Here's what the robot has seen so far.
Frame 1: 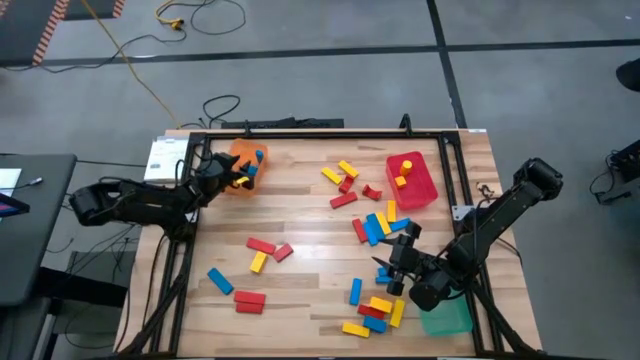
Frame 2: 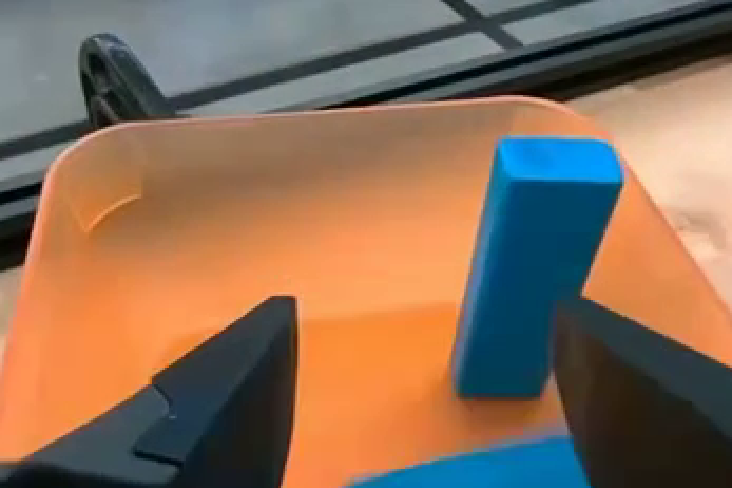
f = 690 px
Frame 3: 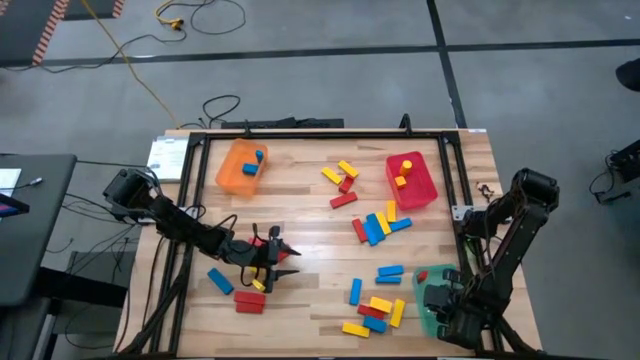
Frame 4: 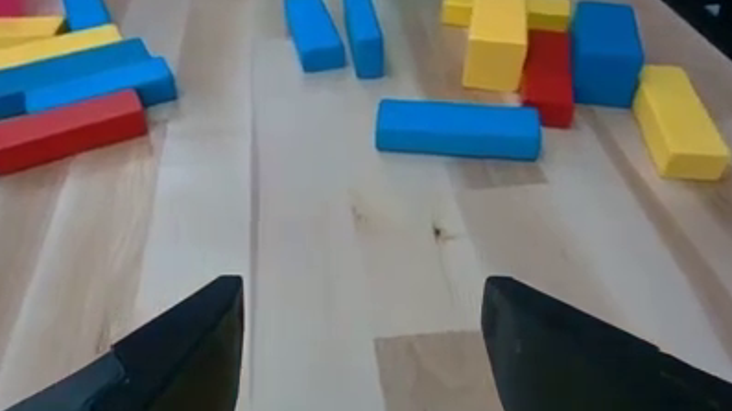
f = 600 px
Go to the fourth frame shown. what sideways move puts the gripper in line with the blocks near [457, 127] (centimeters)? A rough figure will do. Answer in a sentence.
Laterally, the blocks near [457, 127] lies away from the gripper tips by 6 cm right.
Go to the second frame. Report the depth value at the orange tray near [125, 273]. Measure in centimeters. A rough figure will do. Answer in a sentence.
The depth of the orange tray near [125, 273] is 17 cm.
